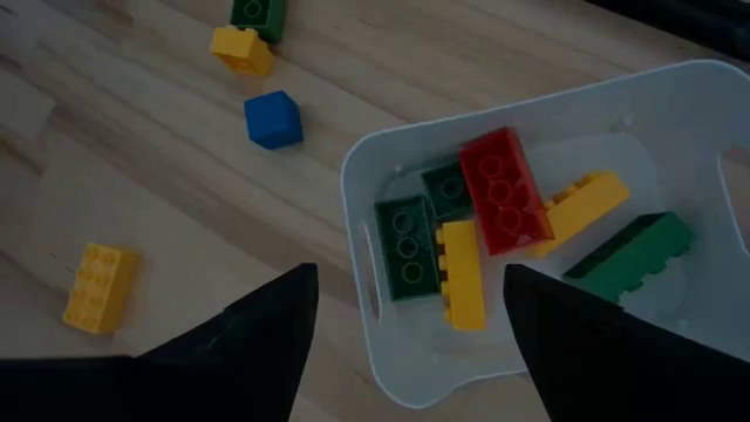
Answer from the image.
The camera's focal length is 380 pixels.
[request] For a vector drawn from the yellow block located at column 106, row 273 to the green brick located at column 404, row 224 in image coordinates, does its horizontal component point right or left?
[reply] Right
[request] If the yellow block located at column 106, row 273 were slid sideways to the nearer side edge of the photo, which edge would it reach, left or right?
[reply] Left
